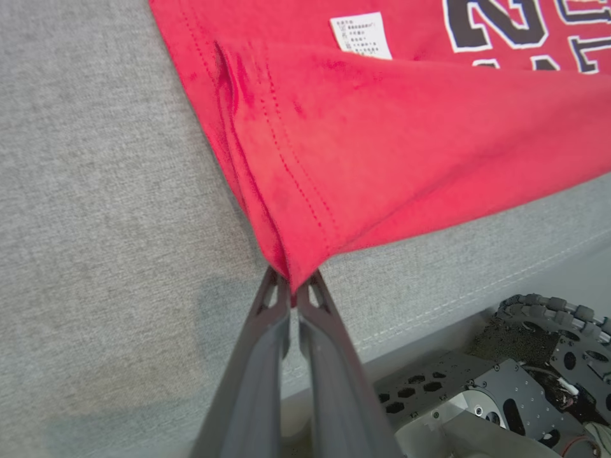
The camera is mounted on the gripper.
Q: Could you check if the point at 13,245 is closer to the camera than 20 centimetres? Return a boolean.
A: True
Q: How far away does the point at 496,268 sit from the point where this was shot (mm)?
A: Approximately 174 millimetres
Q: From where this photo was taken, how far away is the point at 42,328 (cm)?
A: Approximately 11.0 centimetres
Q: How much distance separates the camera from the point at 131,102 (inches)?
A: Approximately 4.9 inches
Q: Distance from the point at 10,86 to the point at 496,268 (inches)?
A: Approximately 9.5 inches
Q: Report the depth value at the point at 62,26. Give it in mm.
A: Approximately 121 millimetres
